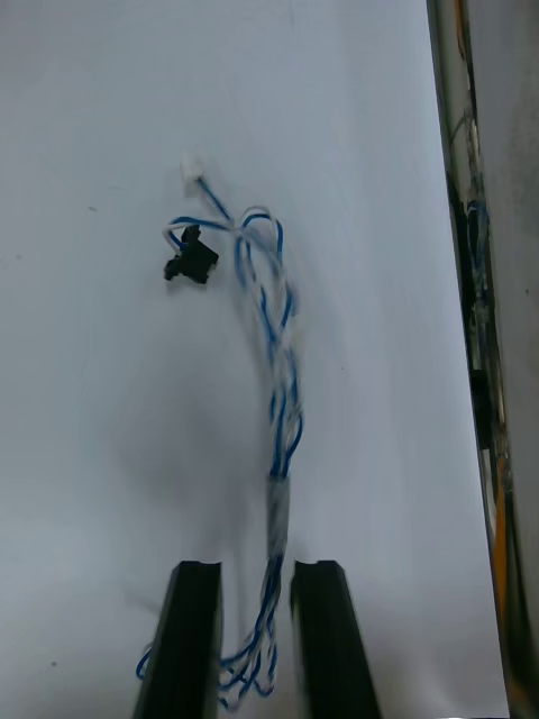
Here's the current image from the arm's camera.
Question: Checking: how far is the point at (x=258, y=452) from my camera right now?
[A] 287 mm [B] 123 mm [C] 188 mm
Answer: B

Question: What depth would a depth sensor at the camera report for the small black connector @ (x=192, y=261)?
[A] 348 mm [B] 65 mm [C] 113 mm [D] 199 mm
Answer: C

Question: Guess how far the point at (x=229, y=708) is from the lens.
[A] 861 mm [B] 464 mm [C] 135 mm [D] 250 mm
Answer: C

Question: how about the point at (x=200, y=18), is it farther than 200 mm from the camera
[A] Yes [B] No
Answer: B

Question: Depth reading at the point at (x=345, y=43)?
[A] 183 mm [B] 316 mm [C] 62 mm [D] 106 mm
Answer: D

